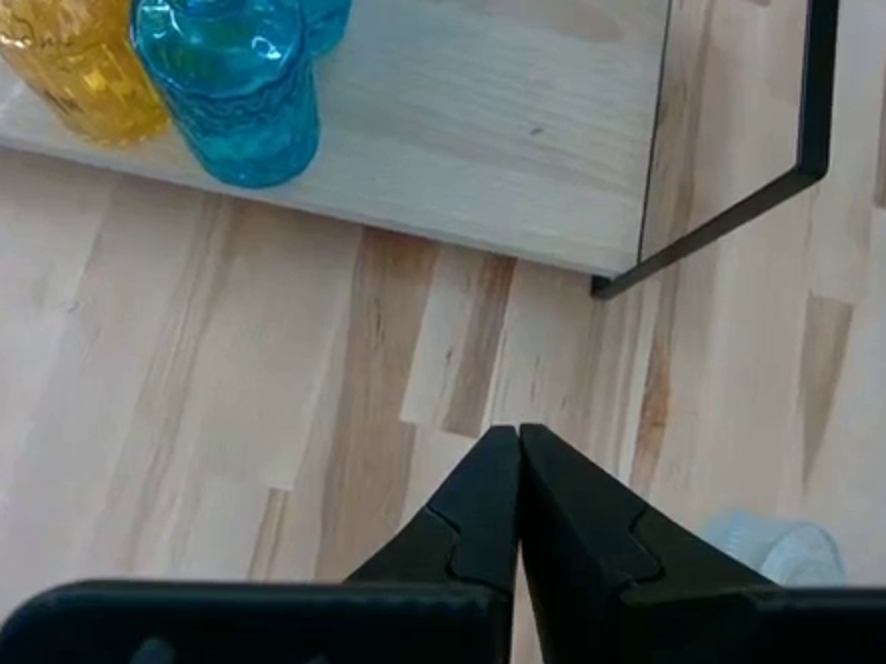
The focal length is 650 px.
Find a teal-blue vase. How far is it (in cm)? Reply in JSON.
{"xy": [217, 27], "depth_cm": 22.0}
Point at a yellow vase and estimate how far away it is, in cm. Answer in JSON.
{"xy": [53, 21], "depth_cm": 22.6}
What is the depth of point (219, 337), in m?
0.341
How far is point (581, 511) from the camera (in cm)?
7.3
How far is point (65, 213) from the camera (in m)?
0.339
